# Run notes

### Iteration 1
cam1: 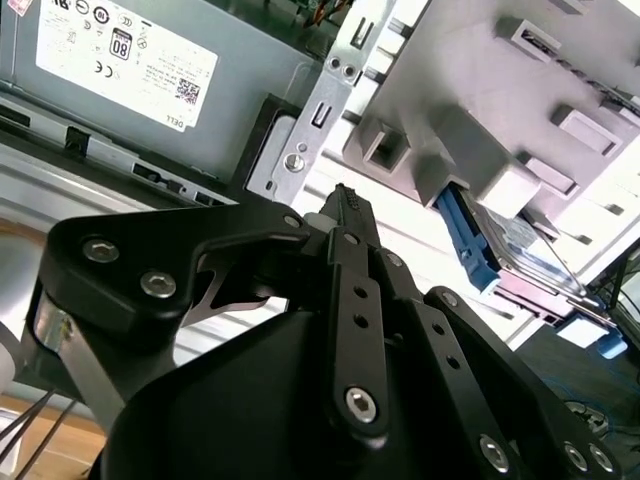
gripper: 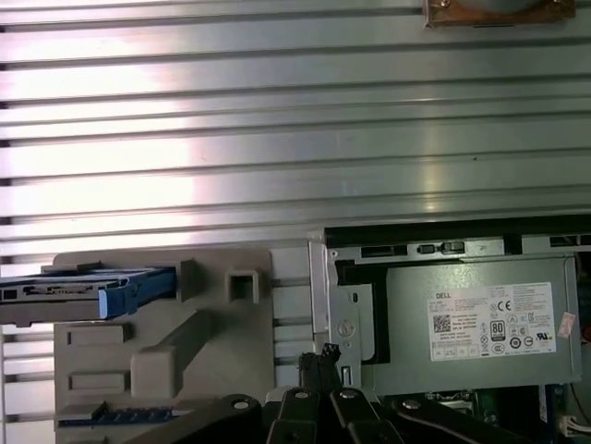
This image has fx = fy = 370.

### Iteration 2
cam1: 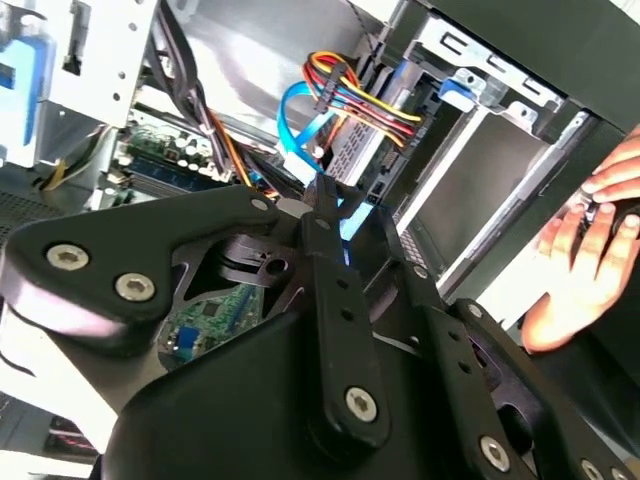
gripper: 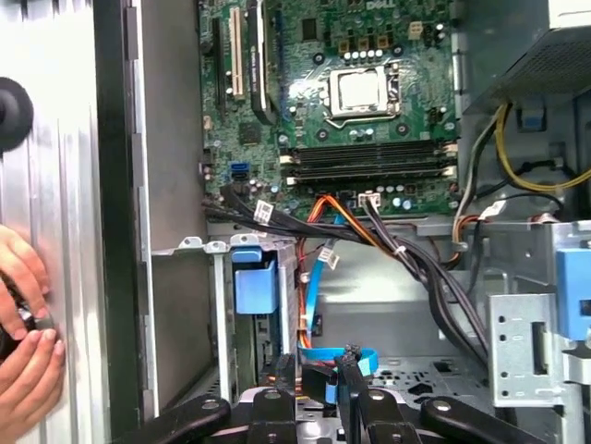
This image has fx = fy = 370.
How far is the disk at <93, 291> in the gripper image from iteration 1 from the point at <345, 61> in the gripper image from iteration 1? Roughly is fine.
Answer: 320 millimeters

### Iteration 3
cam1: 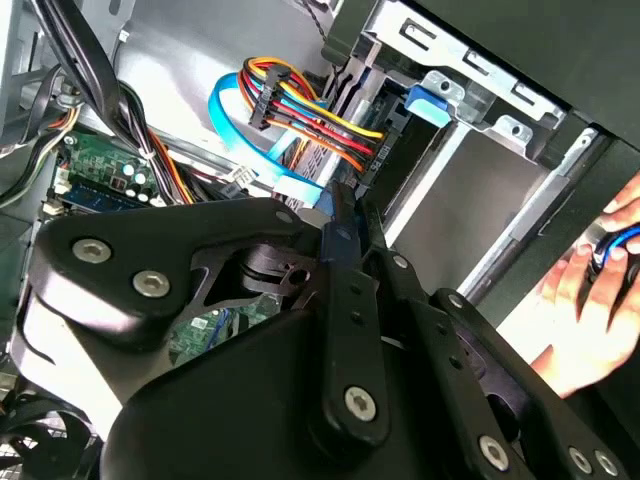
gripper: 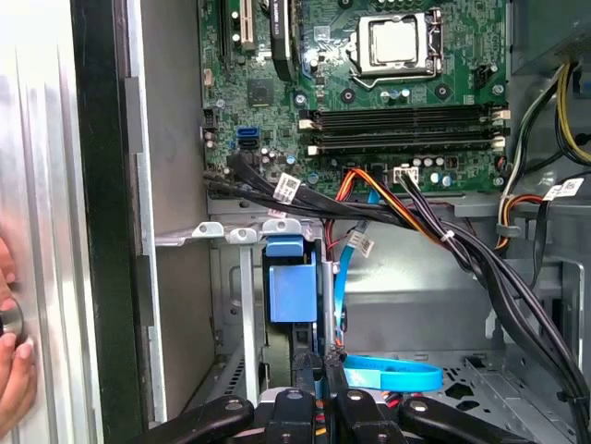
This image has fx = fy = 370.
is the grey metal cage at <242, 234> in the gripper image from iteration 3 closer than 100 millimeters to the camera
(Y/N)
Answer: N
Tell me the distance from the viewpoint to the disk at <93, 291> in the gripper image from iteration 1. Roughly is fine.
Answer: 217 millimeters
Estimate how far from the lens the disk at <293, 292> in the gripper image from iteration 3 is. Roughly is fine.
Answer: 168 millimeters
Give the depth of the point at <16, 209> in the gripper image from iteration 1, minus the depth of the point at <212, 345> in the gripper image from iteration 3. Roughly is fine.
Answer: 55 millimeters
